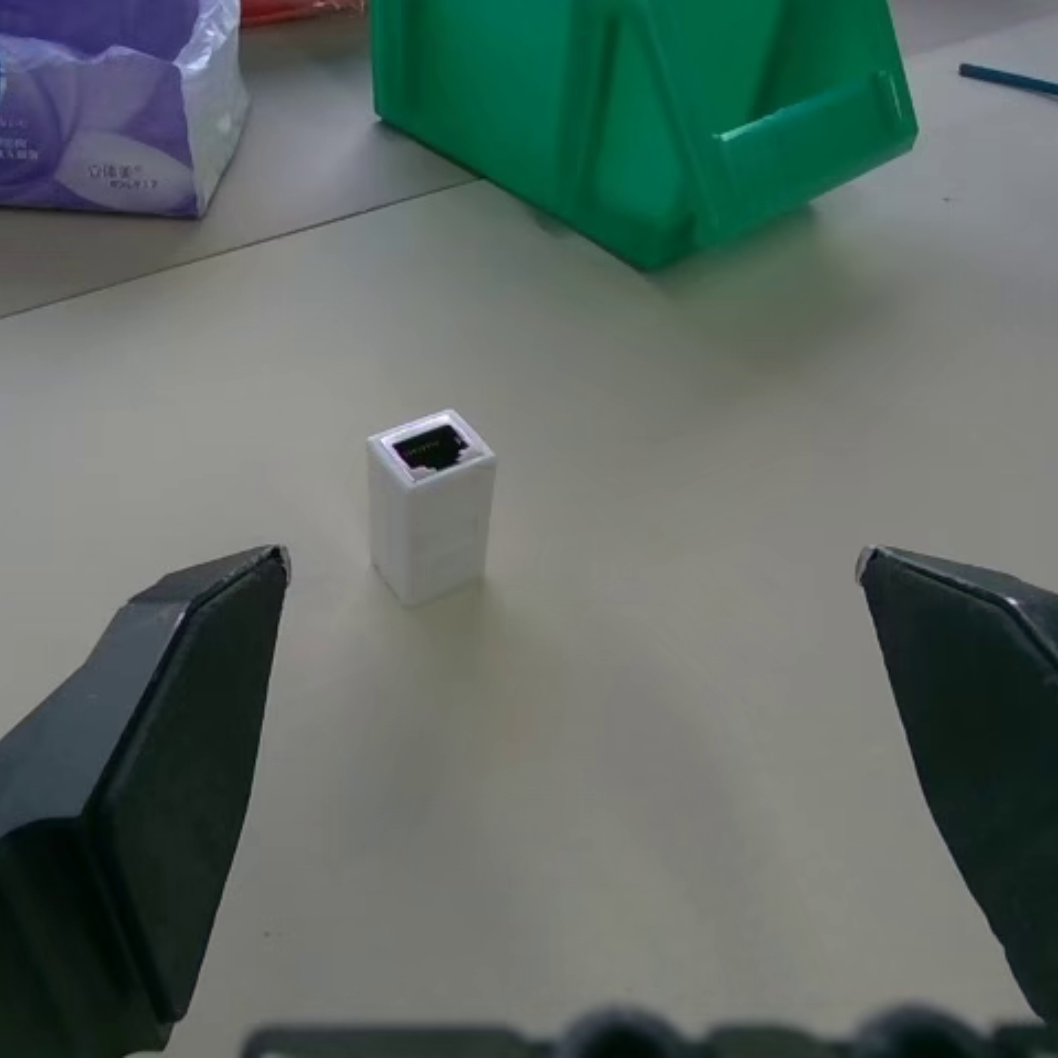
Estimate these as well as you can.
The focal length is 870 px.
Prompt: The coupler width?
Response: 25 millimetres

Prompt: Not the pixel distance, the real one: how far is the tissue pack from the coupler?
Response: 187 millimetres

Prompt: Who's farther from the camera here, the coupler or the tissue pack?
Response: the tissue pack

